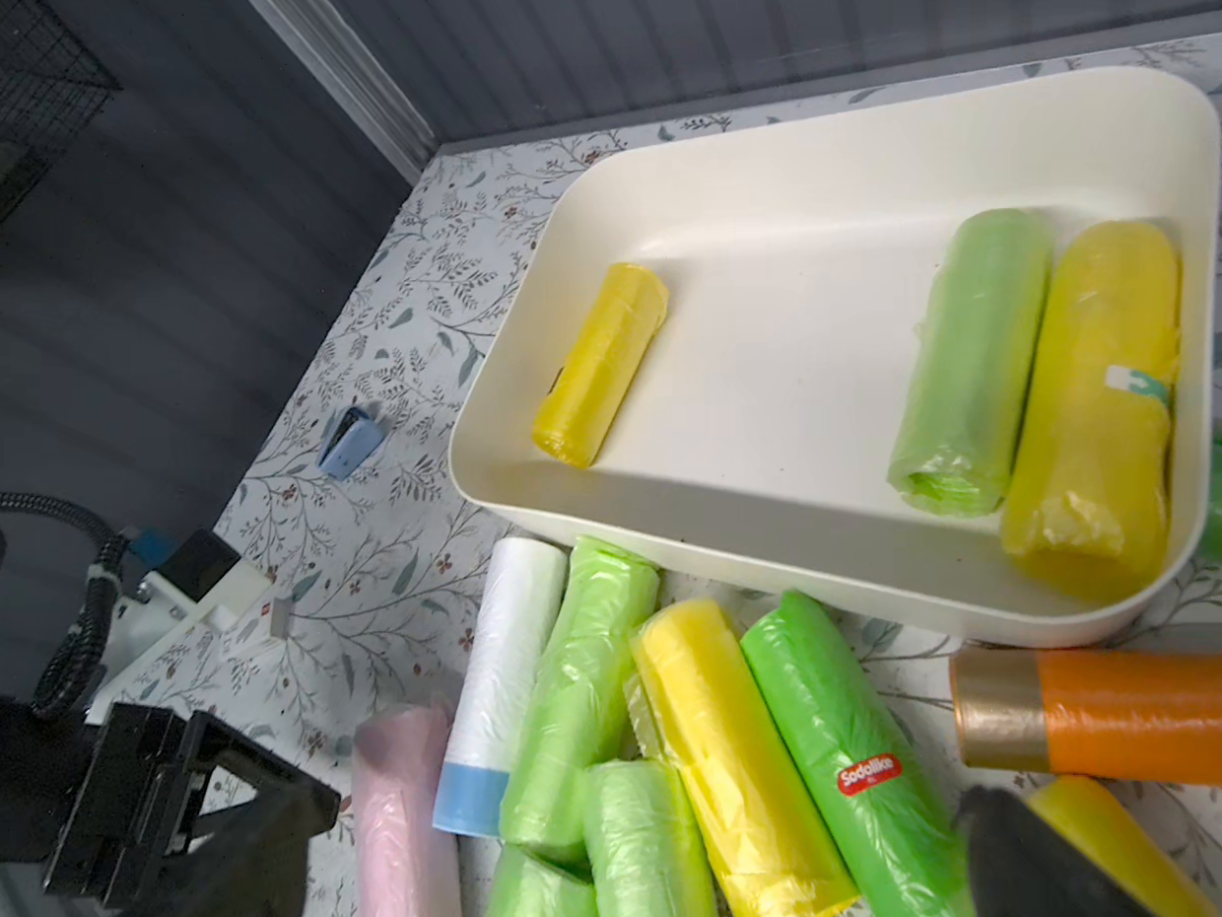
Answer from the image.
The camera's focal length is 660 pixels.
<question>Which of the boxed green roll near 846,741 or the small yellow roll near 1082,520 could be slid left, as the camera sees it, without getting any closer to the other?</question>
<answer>the boxed green roll</answer>
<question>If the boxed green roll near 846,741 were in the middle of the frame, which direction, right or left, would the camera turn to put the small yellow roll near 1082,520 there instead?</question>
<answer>right</answer>
